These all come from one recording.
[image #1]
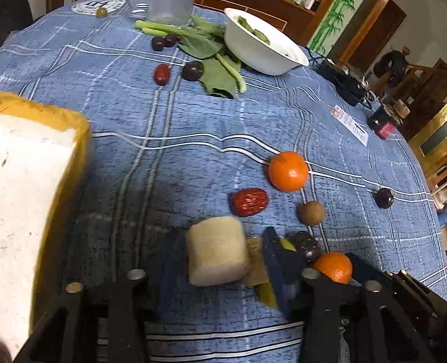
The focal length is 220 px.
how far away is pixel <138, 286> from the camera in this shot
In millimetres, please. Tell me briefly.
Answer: Roughly 68 mm.
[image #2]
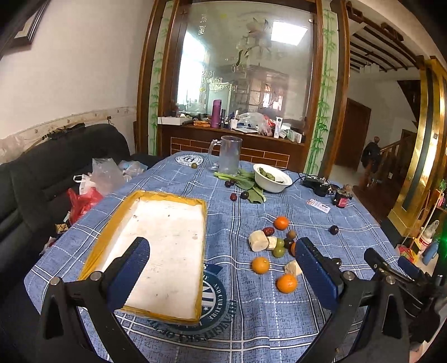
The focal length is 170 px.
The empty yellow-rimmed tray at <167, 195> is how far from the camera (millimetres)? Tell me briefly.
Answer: Estimated at 414 mm.
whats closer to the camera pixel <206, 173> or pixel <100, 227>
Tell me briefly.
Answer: Pixel <100, 227>.
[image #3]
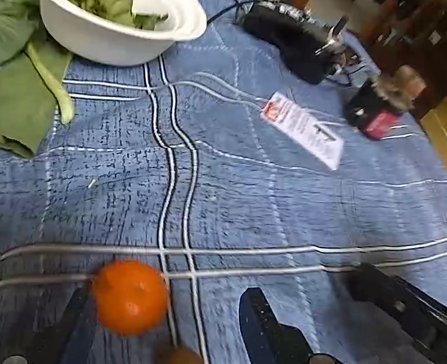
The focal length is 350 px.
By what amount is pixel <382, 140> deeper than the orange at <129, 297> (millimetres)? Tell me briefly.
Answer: By about 246 mm.
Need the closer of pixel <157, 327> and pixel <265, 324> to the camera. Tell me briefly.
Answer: Should be pixel <265, 324>.
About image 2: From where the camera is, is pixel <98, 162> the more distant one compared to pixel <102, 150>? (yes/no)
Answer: no
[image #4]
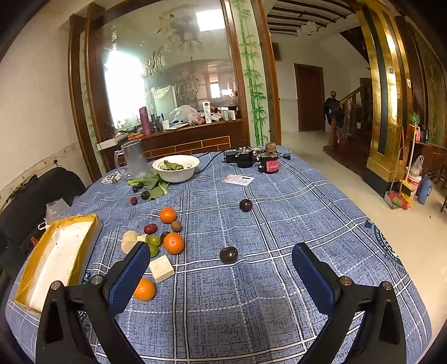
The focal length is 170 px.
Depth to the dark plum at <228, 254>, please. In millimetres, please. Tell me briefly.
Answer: 243 mm, roughly.
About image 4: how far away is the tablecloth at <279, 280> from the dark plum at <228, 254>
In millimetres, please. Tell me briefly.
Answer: 85 mm
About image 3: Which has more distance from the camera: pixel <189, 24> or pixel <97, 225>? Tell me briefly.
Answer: The more distant is pixel <189, 24>.
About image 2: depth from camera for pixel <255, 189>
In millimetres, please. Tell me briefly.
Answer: 577 mm from the camera.
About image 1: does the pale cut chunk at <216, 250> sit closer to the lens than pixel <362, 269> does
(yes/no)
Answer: yes
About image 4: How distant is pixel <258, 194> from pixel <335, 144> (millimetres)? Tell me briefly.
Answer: ~3299 mm
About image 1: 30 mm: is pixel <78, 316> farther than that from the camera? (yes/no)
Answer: yes
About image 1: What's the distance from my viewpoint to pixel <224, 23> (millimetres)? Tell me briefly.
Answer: Close to 362 mm.
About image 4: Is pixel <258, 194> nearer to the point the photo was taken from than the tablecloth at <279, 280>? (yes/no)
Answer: no
